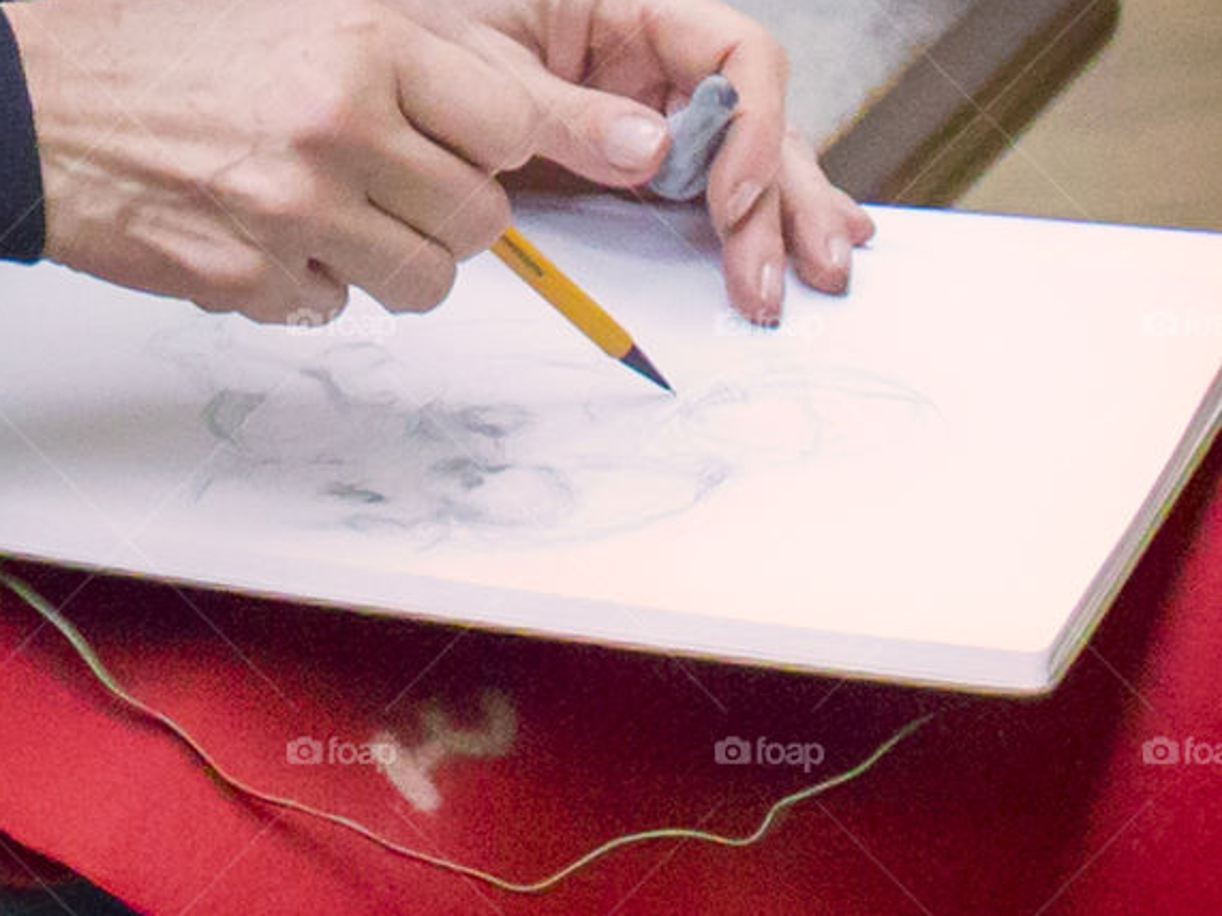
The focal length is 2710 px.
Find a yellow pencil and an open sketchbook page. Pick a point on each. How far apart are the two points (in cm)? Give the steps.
Yellow pencil: at (574, 302), depth: about 69.2 cm
Open sketchbook page: at (568, 454), depth: about 66.9 cm
Gap in the image plane: about 3.8 cm
Depth gap = 69.2 - 66.9 = 2.3 cm
Straight-line distance = sqrt(gap in the image plane^2 + depth gap^2) = sqrt(3.8^2 + 2.3^2) = 4.4 cm
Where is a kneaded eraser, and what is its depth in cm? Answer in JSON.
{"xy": [696, 140], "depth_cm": 74.6}
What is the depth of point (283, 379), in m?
0.712
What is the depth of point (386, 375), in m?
0.715
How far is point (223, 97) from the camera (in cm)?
67.1
